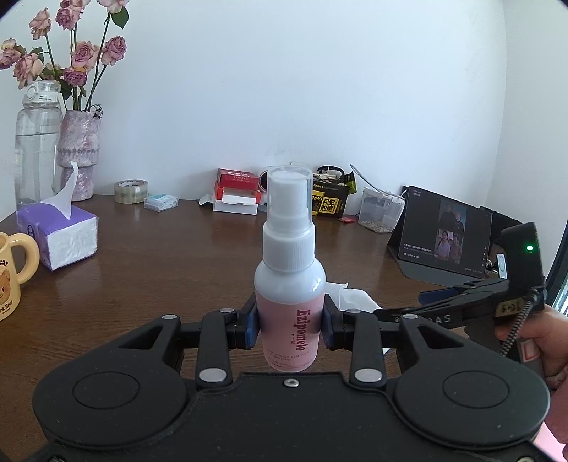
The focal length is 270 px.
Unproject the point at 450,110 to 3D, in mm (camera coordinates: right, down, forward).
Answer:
(737, -570, 964)

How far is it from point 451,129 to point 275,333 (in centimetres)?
128.6

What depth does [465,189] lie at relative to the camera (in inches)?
46.41

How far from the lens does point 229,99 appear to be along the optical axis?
67.9 cm

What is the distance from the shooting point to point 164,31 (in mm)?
523

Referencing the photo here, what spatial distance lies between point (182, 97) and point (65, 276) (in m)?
0.57

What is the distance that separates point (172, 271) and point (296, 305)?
0.32 metres

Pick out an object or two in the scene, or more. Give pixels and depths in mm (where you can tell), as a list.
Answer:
- clear water bottle (36, 142)
- purple tissue box (59, 236)
- yellow bear mug (11, 277)
- wipe (351, 297): 346 mm

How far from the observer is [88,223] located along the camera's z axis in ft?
1.02

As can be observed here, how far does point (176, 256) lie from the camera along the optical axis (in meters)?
0.41

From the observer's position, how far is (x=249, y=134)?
0.74 m

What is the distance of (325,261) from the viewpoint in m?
0.52

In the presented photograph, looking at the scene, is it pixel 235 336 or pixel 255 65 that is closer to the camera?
pixel 235 336

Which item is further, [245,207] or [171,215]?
[245,207]

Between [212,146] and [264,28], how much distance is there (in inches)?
16.01

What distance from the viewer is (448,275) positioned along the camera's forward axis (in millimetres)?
572

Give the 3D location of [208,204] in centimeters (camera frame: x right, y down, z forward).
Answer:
(-22.9, -8.2, 71.4)

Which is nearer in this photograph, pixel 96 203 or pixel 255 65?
pixel 96 203
